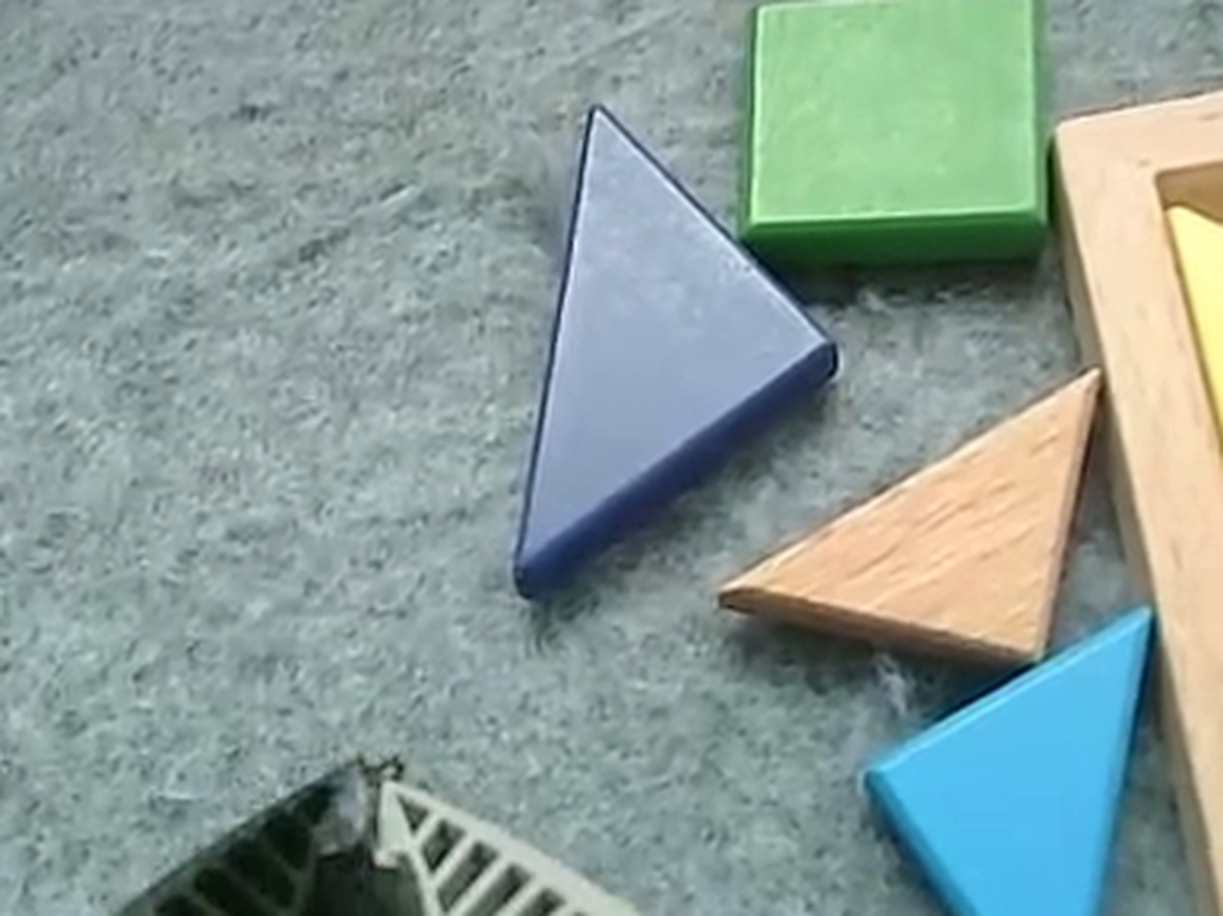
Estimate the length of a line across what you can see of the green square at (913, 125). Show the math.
True size ≈ 3.3 cm
Endpoints: (748, 131), (1043, 121)
Size in pixels = sqrt((1043 - 748)^2 + (131 - 121)^2) = 295 px
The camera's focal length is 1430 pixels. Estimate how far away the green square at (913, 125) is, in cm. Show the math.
Depth = focal length * true size / size in pixels = 1430 * 3.3 / 295 = 16.0 cm
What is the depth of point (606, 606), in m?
0.170
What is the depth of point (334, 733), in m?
0.173
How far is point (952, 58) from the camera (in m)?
0.170
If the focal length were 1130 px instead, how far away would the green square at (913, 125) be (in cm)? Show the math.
Depth = focal length * true size / size in pixels = 1130 * 3.3 / 295 = 12.6 cm
